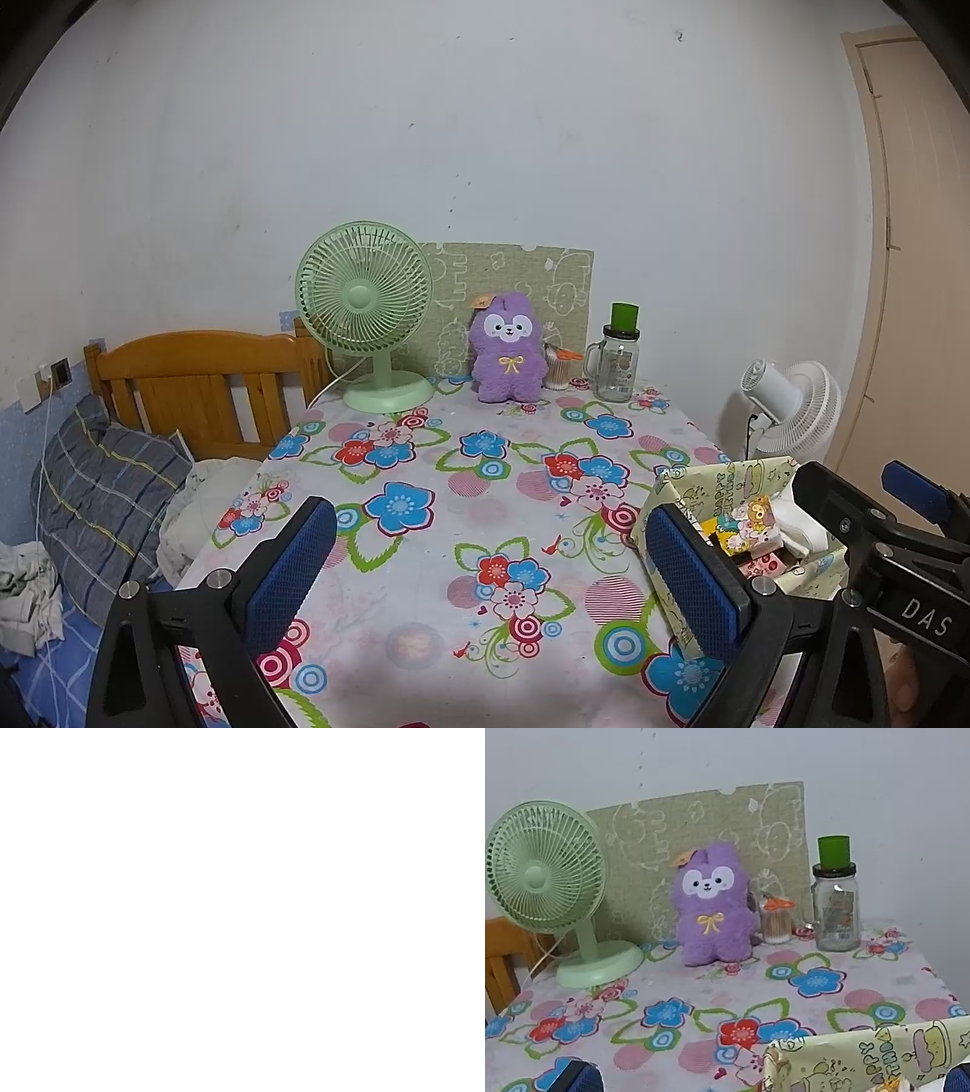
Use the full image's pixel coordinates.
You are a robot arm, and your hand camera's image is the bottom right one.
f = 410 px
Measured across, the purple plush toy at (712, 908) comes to 126 millimetres.
